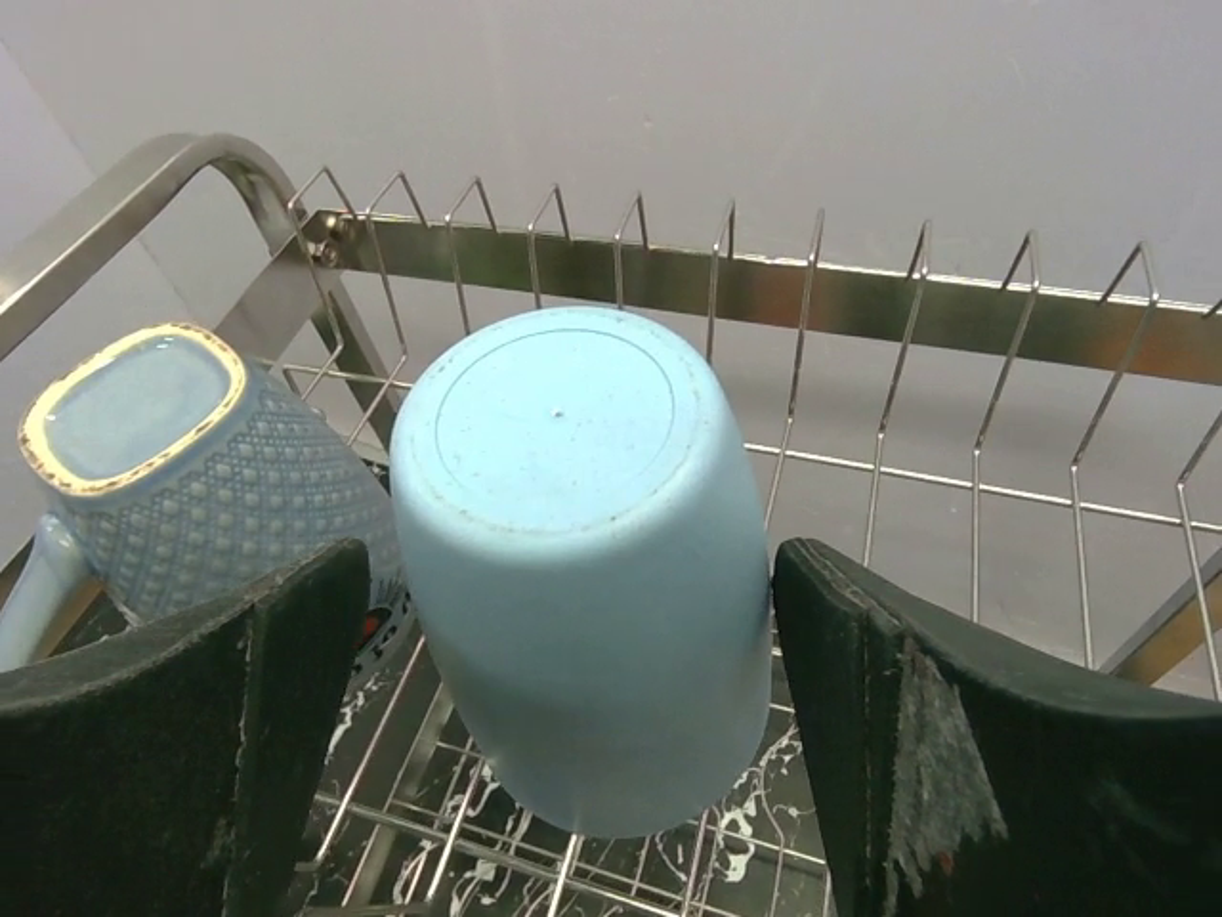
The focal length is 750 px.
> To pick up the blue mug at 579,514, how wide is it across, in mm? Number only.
61
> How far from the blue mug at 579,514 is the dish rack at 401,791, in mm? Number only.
480
